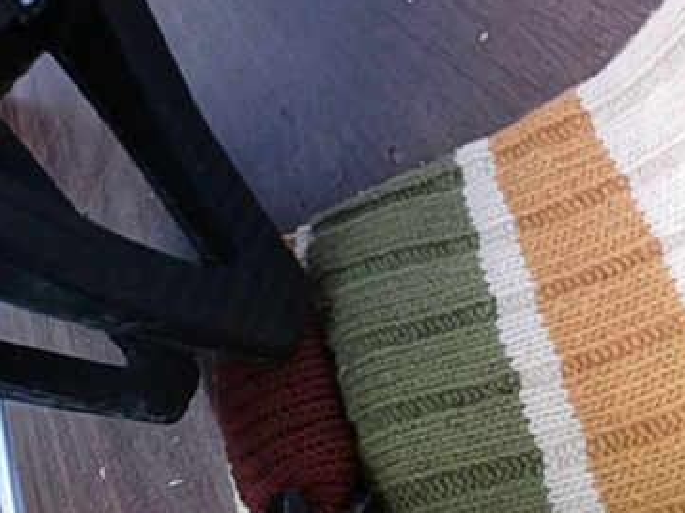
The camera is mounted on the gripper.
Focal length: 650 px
(1) How far into the scene is point (261,410), counting from the camera, in cm? No need to be exact.
Solution: 10 cm.
(2) Depth comparison between point (245,142) and point (506,351): which is farther?
Solution: Point (245,142).
(3) Range to point (460,311), in cm? No need to be exact.
Solution: 9 cm.
(4) i need the depth for point (173,62)
Use cm. No need to be exact.
Solution: 9 cm.
(5) depth from camera for point (641,98)
Use cm. No need to be exact.
Solution: 8 cm.
(6) Looking at this photo, what's the depth of point (580,356), in cm? No need to be exact.
Solution: 8 cm.
